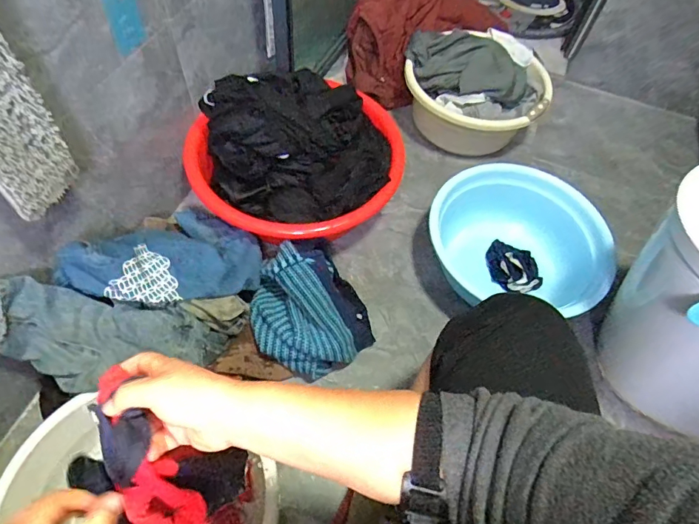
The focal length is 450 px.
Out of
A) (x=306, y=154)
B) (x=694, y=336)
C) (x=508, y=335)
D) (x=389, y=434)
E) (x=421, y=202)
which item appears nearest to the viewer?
(x=389, y=434)

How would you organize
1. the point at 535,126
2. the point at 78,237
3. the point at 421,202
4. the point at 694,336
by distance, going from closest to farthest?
the point at 694,336
the point at 78,237
the point at 421,202
the point at 535,126

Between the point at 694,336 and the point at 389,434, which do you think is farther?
the point at 694,336

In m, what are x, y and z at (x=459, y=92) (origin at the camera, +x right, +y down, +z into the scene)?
(0.277, -0.426, 1.142)

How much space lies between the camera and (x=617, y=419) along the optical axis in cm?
89.3

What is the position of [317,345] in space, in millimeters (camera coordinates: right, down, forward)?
(-59, 151, 824)

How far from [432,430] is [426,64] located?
106.6cm

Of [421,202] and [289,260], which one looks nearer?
[289,260]

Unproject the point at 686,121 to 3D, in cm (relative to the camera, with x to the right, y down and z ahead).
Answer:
(100.5, -41.9, 135.6)

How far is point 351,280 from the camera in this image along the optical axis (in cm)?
101.4

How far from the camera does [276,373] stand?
85.7cm

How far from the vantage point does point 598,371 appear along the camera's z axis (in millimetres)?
939

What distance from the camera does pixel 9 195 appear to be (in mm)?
591

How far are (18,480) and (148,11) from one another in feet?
2.52

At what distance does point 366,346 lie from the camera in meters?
0.92

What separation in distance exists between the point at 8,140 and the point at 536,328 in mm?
698

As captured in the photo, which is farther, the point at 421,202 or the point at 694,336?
the point at 421,202

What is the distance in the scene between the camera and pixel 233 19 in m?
1.06

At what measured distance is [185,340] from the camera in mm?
752

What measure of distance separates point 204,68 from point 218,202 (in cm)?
32.8

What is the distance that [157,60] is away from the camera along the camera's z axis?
2.795 ft

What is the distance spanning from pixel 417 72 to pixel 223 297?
0.78 metres

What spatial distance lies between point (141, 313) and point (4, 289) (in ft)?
0.62
